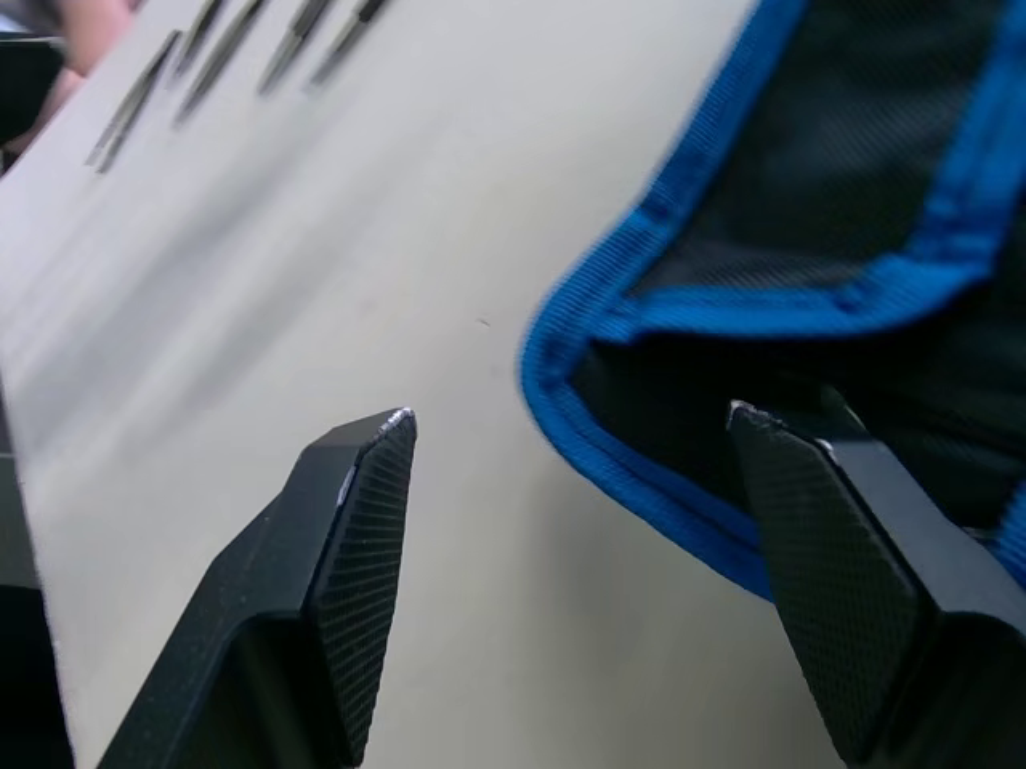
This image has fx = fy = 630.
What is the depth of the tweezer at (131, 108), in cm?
44.0
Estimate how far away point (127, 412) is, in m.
0.249
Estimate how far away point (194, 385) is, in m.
0.230
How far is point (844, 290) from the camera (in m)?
0.099
